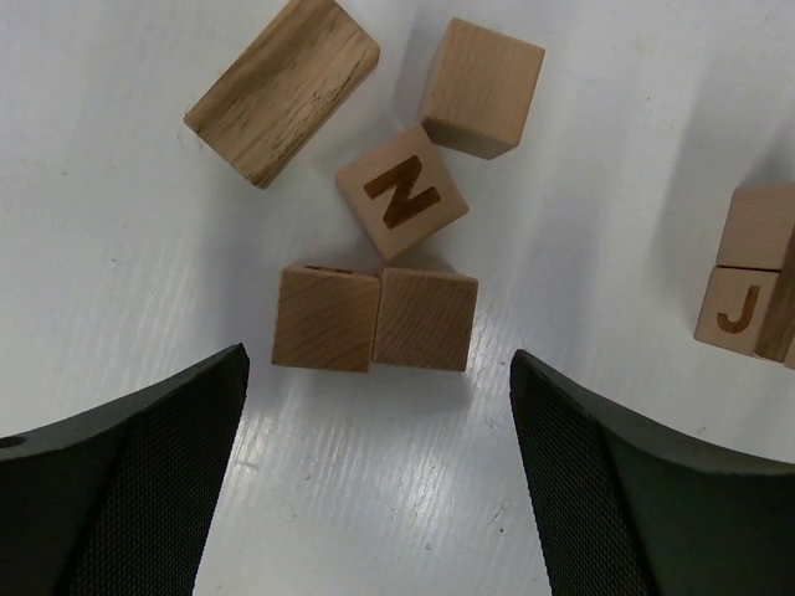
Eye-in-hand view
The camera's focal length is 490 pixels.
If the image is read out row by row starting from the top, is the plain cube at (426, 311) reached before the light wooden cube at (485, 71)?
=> No.
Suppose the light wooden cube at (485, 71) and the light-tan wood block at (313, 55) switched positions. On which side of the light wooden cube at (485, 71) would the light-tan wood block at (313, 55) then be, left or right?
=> Right.
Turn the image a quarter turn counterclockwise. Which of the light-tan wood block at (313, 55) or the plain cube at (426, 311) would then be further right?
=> The plain cube.
